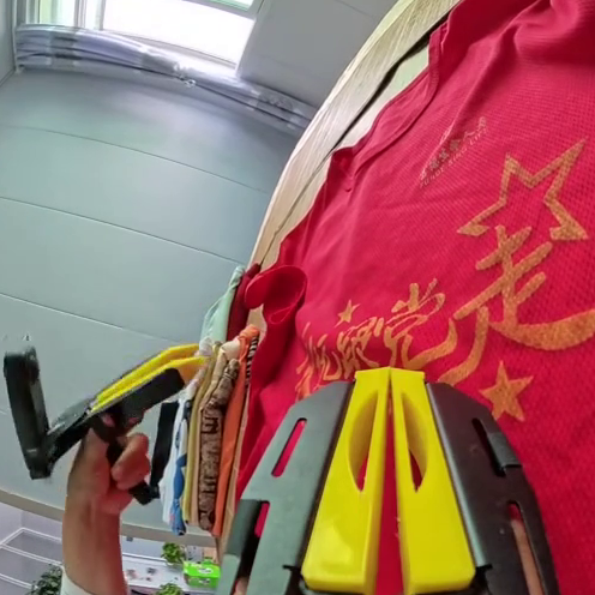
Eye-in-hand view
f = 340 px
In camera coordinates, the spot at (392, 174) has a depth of 0.278 metres.
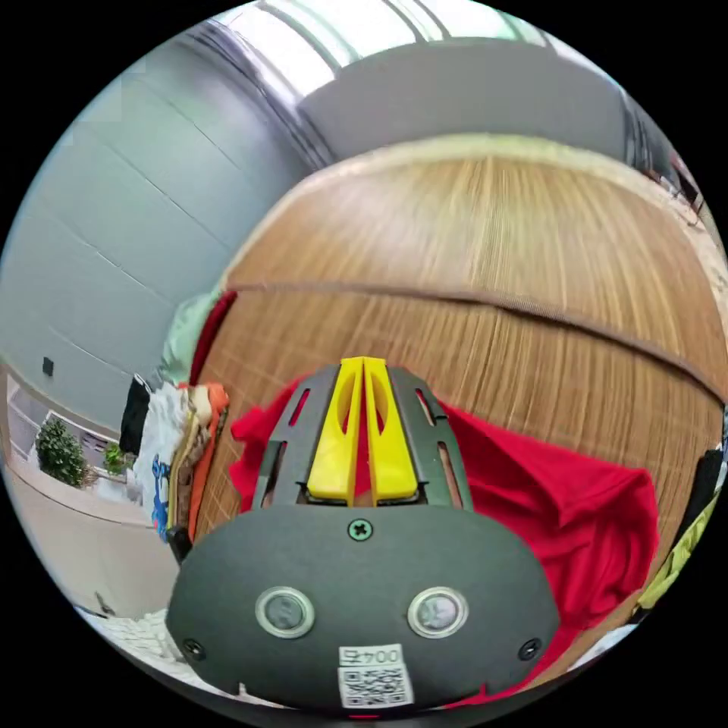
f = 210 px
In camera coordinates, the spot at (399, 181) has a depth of 0.461 metres.
